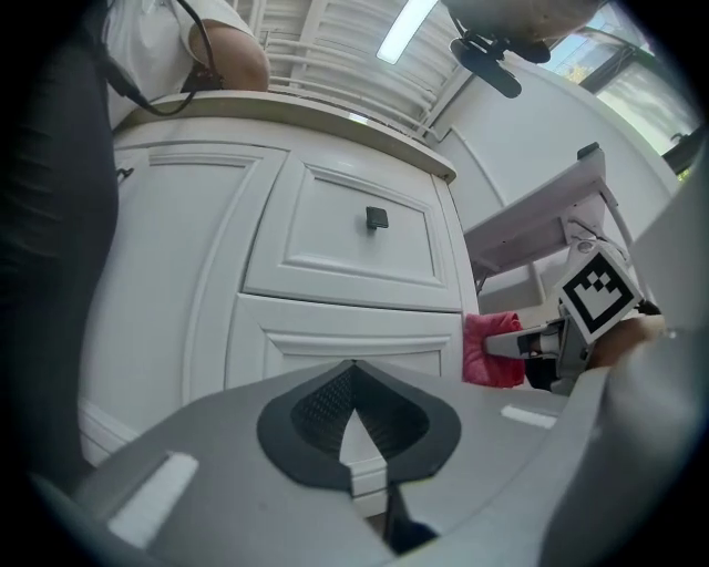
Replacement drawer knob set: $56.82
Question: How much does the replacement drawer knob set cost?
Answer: The replacement drawer knob set costs $56.82.

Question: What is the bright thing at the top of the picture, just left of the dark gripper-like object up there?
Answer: It is a long, lit ceiling light.

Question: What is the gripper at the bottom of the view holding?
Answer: It doesn't appear to be holding anything, as there is nothing between its dark fingertips.

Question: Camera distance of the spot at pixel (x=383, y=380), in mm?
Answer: 78 millimeters

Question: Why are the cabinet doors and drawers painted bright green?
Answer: They aren't green; the cabinet doors and drawers are white.

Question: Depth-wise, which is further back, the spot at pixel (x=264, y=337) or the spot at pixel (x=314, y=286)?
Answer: the spot at pixel (x=314, y=286)

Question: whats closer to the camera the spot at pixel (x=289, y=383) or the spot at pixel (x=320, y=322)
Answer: the spot at pixel (x=289, y=383)

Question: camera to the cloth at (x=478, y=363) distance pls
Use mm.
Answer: 186 millimeters

